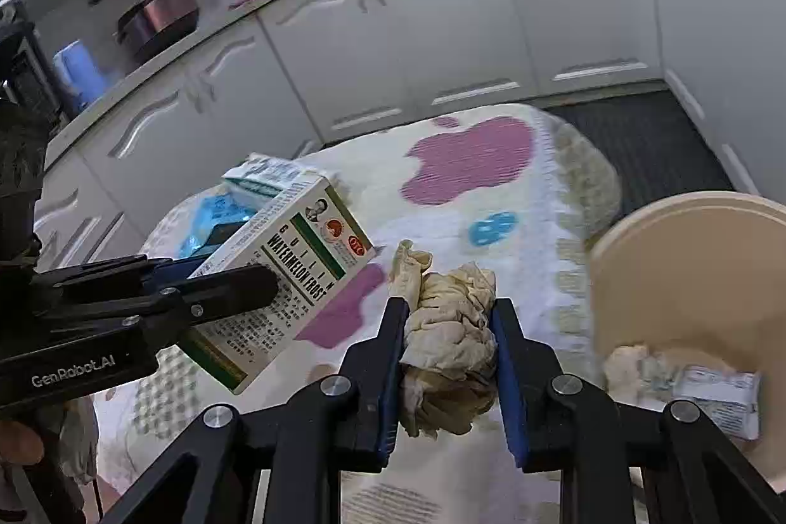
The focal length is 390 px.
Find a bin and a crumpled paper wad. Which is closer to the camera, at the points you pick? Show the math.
Bin: pixel (774, 244), depth ≈ 26.4 cm
Crumpled paper wad: pixel (454, 333), depth ≈ 9.5 cm
Compare the depths: 9.5 < 26.4
Closer to the camera: crumpled paper wad
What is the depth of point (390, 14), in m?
1.200
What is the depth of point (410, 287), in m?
0.117
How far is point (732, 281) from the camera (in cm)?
31.6
